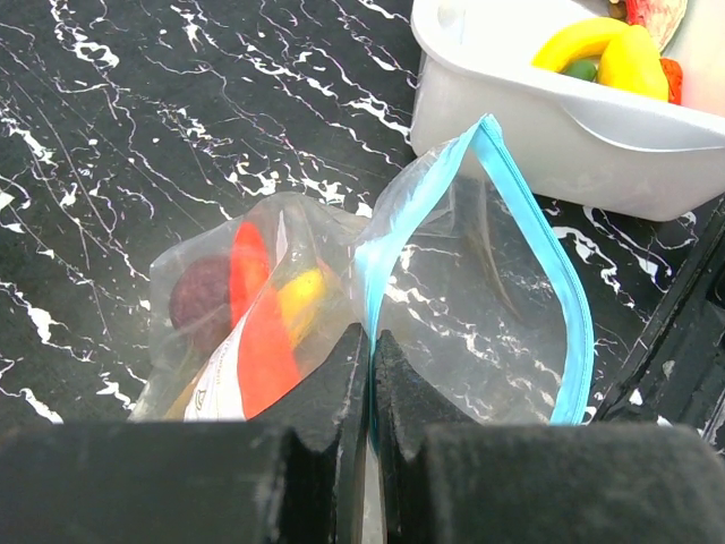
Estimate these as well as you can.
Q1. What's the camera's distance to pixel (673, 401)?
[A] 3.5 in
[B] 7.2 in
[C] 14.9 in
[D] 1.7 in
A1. C

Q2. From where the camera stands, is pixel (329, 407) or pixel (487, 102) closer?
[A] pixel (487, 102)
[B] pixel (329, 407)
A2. B

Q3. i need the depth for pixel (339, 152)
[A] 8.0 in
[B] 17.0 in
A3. B

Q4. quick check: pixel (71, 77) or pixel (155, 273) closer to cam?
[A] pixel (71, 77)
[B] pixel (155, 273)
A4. B

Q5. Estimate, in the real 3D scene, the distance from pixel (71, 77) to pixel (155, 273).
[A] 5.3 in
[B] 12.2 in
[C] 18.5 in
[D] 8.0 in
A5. D

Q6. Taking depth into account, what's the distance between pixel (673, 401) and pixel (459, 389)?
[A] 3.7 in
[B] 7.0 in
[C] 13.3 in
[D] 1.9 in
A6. B

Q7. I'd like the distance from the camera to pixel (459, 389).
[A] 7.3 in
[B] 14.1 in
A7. B

